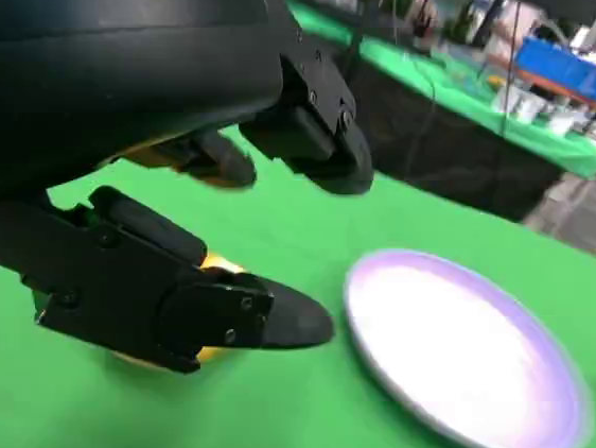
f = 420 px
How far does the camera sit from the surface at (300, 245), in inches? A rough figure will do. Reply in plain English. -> Roughly 16 inches.
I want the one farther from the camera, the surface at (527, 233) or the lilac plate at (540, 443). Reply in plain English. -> I'd go with the surface at (527, 233).
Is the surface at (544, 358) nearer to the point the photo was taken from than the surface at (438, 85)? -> Yes
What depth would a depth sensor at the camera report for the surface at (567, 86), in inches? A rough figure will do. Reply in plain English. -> The depth is 40 inches.
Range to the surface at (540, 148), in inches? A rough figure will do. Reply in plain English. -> 39 inches, roughly.
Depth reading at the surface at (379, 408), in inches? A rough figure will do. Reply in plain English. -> The camera is 11 inches from the surface at (379, 408).
